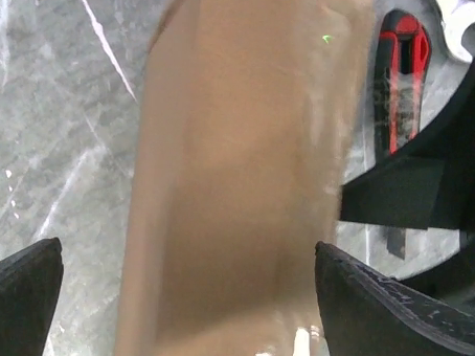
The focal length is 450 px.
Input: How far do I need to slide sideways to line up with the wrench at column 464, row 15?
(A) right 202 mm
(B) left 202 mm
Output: A
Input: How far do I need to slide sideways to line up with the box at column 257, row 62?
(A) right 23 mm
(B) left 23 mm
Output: A
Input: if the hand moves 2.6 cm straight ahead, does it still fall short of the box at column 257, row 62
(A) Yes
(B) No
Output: A
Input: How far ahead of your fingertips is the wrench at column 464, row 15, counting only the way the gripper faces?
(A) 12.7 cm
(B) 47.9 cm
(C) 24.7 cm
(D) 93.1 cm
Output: C
